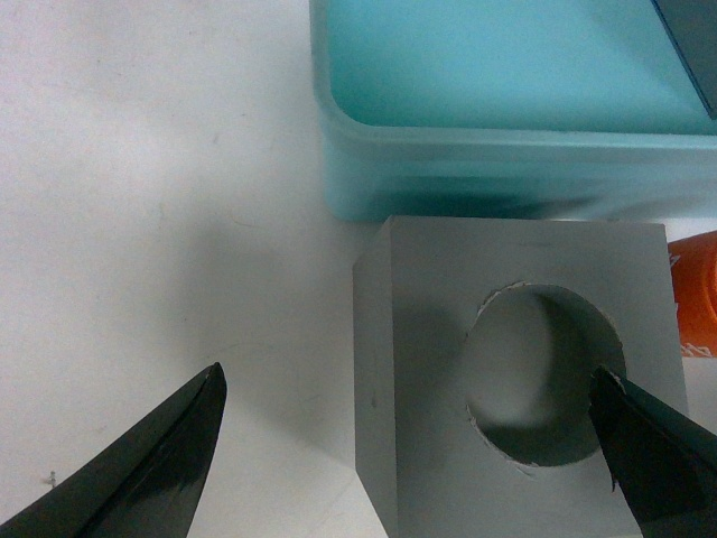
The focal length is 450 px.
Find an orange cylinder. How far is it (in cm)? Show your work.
Pixel: (692, 254)
Edges: (692, 237), (692, 355)
Span in the image = 355 − 237 = 118 px
True span ≈ 4.0 cm
Distance = focal length × true span / span in the image = 450 × 4.0 / 118 = 15.3 cm
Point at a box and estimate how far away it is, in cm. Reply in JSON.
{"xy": [486, 318], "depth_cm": 12.1}
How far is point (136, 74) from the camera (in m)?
0.20
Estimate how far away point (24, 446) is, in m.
0.17
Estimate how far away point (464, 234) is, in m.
0.12
